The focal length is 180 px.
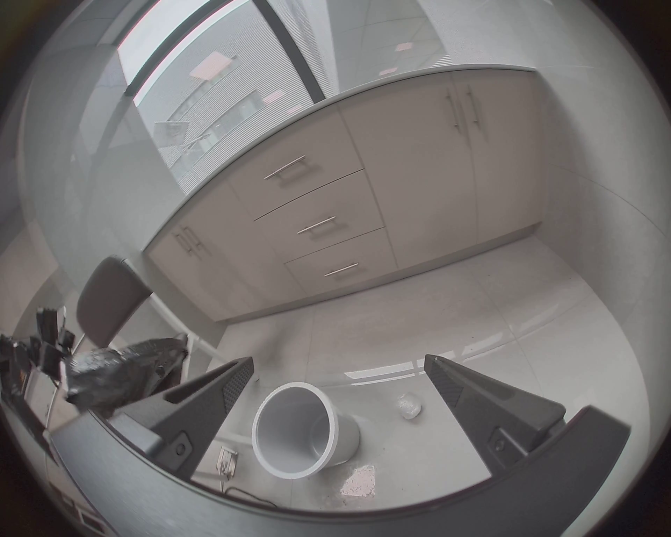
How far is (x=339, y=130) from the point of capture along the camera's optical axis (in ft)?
1.51

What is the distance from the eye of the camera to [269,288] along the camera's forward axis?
873mm

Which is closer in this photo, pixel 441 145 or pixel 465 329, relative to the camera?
pixel 441 145

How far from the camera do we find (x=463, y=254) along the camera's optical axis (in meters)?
0.76

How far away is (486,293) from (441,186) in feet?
1.50

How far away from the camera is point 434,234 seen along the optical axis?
2.139 ft

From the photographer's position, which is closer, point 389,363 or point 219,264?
point 389,363

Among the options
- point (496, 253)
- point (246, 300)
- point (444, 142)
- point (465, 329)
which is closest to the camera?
point (444, 142)

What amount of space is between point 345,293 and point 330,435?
2.318ft

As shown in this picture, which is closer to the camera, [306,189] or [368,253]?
[306,189]

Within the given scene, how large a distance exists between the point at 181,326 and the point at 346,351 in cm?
64.2

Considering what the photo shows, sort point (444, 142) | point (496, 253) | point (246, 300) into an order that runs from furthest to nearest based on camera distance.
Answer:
1. point (246, 300)
2. point (496, 253)
3. point (444, 142)

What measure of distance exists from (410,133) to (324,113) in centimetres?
26.3

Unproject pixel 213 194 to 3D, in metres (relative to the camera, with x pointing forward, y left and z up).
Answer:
(0.586, 0.472, 0.284)

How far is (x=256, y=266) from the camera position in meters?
0.80

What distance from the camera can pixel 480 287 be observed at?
63.2cm

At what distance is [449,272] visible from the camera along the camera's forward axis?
0.77 metres

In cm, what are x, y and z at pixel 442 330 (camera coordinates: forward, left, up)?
(59.0, -39.2, -22.8)

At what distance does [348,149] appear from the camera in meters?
0.49

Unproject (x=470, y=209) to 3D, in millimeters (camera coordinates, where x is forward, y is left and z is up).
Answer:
(572, -512, 224)

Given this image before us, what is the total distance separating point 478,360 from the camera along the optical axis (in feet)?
1.47

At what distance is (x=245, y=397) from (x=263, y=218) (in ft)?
2.69

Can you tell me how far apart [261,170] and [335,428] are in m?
0.74
